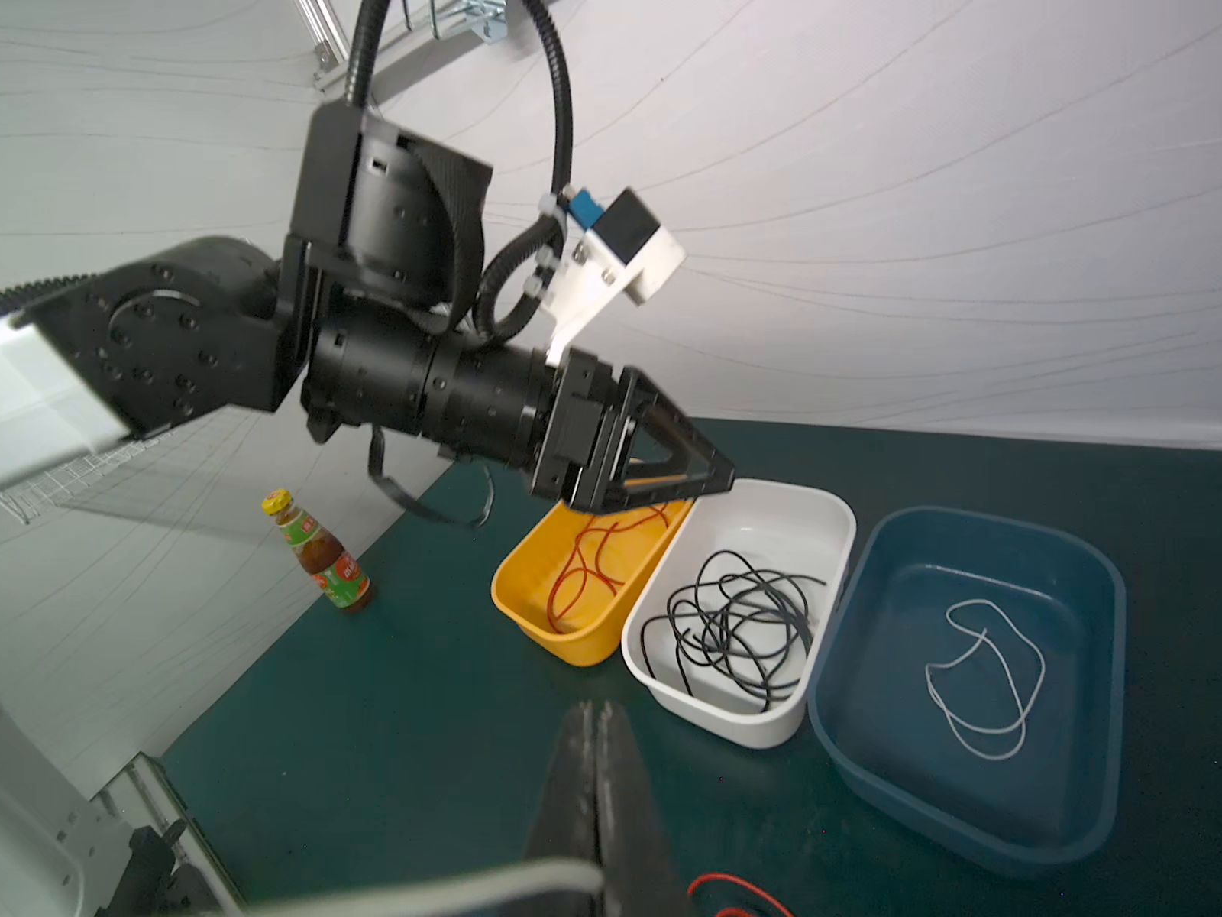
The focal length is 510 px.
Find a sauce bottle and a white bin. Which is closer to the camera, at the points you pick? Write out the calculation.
Sauce bottle: at (322, 555), depth ~ 67.5 cm
White bin: at (791, 526), depth ~ 56.2 cm
Comparison: 56.2 < 67.5
Closer to the camera: white bin
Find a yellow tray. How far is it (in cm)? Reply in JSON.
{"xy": [531, 568], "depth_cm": 62.7}
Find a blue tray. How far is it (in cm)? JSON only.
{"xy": [1020, 813], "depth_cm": 33.8}
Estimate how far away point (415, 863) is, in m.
0.443
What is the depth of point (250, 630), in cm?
74.0
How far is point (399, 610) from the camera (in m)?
0.700
